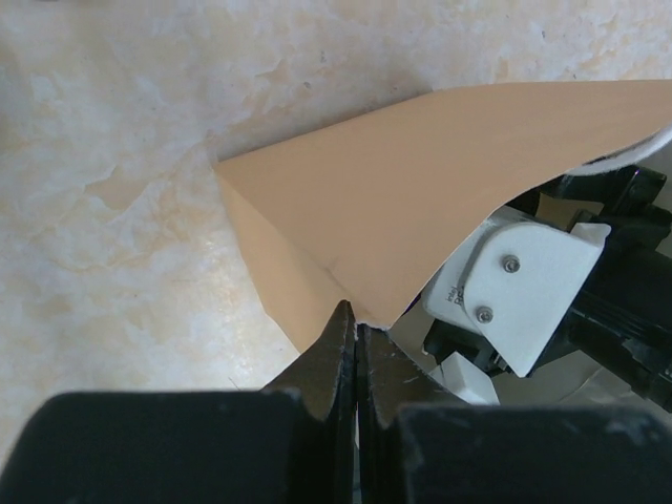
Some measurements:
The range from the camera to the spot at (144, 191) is 349 millimeters.
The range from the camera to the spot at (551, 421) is 32 millimeters.
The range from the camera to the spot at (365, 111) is 388 millimeters.
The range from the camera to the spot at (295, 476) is 36 millimeters.
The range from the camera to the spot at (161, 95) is 339 millimeters.
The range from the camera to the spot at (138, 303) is 364 millimeters.
